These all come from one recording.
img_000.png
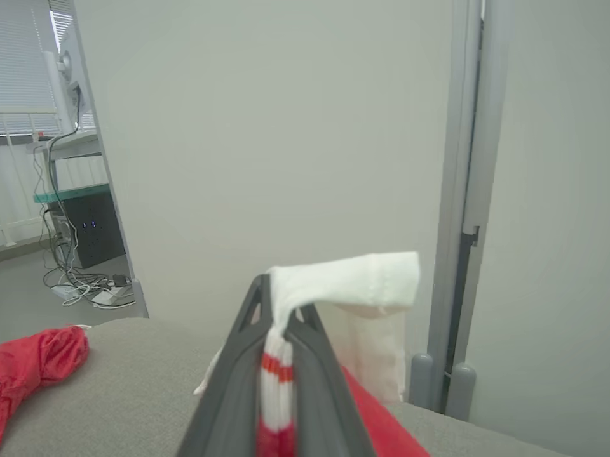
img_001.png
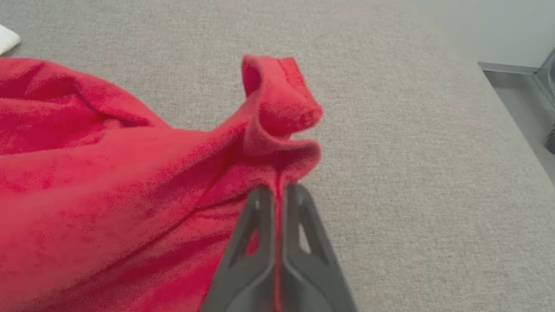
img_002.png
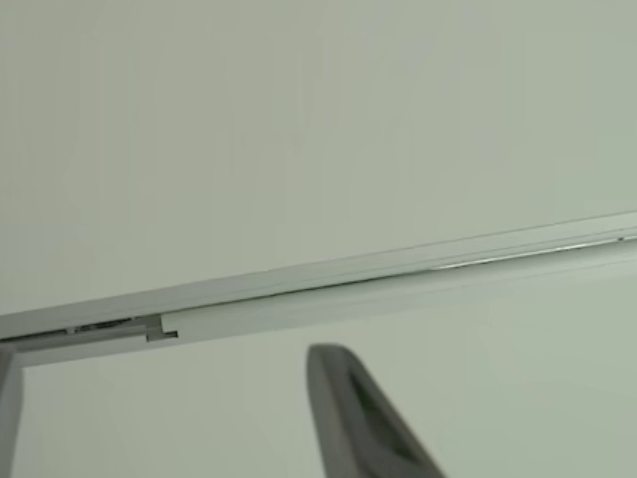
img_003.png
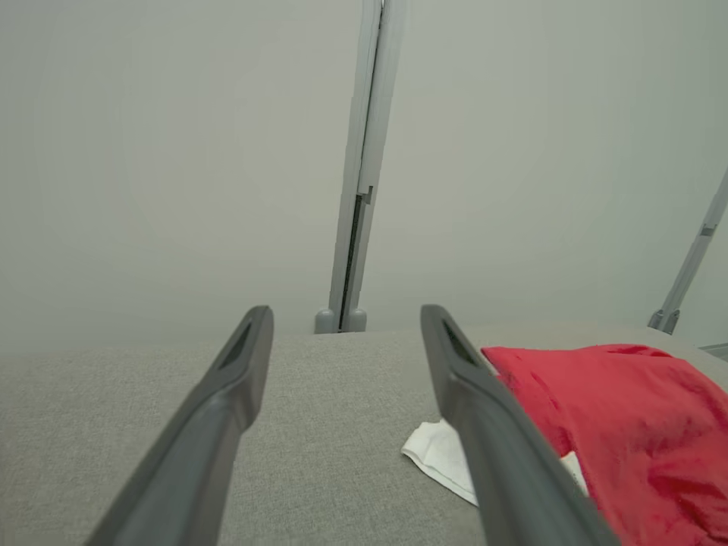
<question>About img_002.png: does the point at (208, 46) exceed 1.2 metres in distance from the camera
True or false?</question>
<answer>false</answer>
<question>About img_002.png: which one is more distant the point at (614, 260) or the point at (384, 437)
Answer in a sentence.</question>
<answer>In terms of distance to the camera, between the point at (614, 260) and the point at (384, 437) the larger belongs to the point at (614, 260).</answer>
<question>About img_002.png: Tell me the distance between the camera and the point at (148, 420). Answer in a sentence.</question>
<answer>Seen from the camera, the point at (148, 420) lies at a depth of 0.81 metres.</answer>
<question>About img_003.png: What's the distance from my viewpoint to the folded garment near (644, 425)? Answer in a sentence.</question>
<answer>Relative to the camera, the folded garment near (644, 425) sits at a depth of 0.25 metres.</answer>
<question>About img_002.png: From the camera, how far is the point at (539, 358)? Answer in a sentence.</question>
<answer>Looking through the camera, the point at (539, 358) is about 0.89 metres away.</answer>
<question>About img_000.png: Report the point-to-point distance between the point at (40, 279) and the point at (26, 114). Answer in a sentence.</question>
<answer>The 3D distance between the point at (40, 279) and the point at (26, 114) comes to 1.31 metres.</answer>
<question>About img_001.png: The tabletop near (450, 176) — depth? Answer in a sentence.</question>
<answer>Along the camera's viewing axis, the tabletop near (450, 176) is 0.29 metres out.</answer>
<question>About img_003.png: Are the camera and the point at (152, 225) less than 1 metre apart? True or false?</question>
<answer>true</answer>
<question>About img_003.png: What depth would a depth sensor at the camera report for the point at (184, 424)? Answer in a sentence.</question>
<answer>Judging by eye, the point at (184, 424) is 0.07 metres from the camera.</answer>
